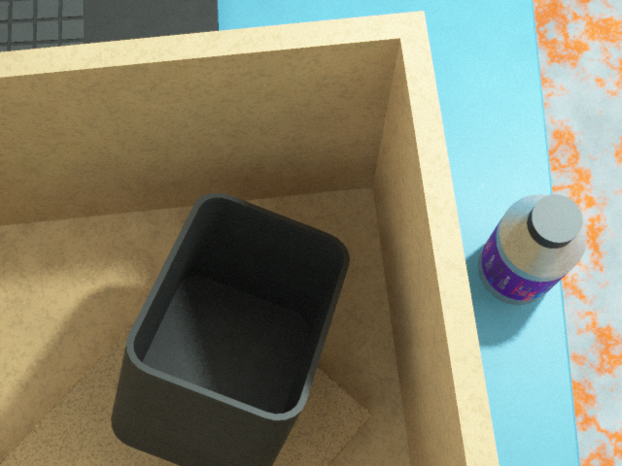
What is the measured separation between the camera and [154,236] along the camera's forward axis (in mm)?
649

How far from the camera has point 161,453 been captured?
519 millimetres

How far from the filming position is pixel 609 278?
4.335 feet

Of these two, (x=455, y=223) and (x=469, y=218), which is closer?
(x=455, y=223)

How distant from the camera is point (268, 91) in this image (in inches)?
19.42

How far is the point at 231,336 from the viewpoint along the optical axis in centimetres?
58.4

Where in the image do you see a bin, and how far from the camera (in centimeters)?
[228,337], 58.3 centimeters

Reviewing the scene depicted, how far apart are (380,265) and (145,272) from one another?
0.166 meters

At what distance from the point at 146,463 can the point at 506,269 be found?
0.260 m

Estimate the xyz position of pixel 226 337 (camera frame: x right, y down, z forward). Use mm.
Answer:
(-54, 67, 583)

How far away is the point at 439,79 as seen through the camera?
0.688 meters

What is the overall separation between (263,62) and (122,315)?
247mm

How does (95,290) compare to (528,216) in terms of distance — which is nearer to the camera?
(528,216)

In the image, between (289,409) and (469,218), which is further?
(469,218)

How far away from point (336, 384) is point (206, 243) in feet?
0.409

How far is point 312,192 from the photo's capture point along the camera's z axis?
0.656 meters

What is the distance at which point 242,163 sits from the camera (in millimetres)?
588

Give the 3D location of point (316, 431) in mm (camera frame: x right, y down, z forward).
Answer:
(3, 127, 582)
